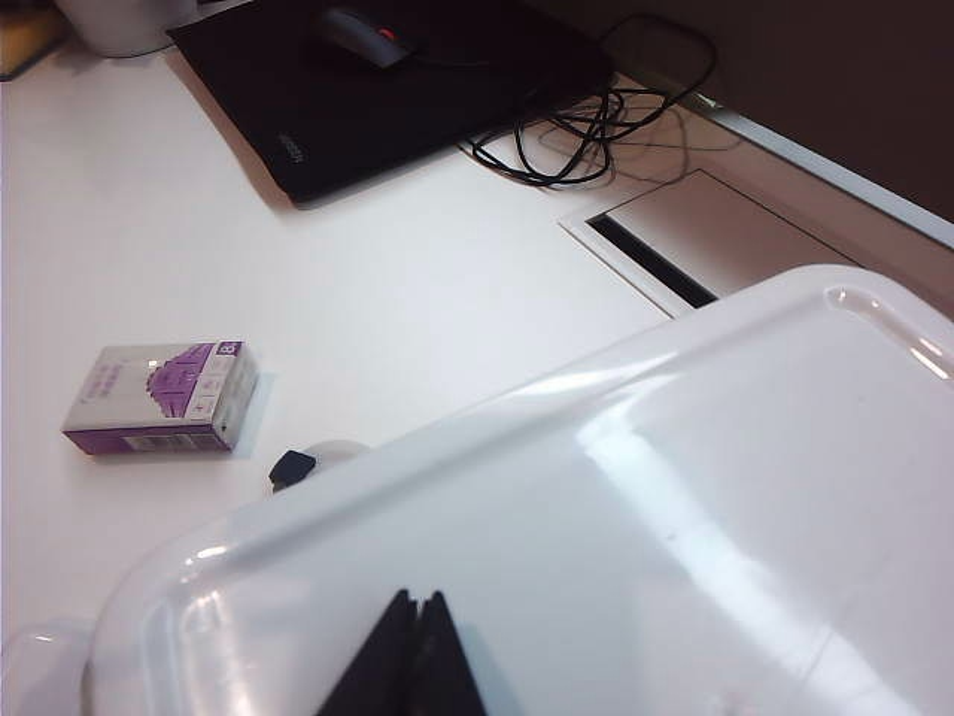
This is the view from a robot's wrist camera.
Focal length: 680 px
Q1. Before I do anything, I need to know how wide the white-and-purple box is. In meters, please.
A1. about 0.056 m

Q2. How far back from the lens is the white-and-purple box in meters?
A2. about 0.328 m

